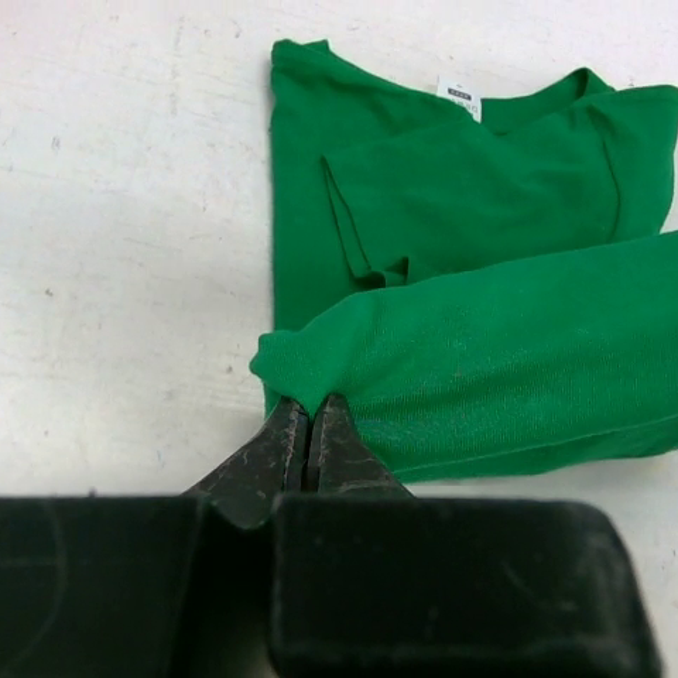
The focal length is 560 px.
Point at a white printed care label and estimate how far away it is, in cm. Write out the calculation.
Position in the image: (451, 91)
Endpoints: (438, 82), (481, 109)
Size in pixels = √((481 - 438)² + (109 - 82)²) = 51 px
Physical size ≈ 3.1 cm
Depth = focal length · physical size / size in pixels = 560 · 3.1 / 51 = 34.0 cm
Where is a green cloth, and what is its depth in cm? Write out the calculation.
Position in the image: (397, 191)
Endpoints: (274, 185), (671, 185)
Size in pixels = 671 - 274 = 397 px
Physical size ≈ 23.5 cm
Depth = focal length · physical size / size in pixels = 560 · 23.5 / 397 = 33.1 cm
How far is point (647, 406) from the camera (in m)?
0.17
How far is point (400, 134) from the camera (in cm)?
31.8
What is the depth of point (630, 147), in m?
0.33
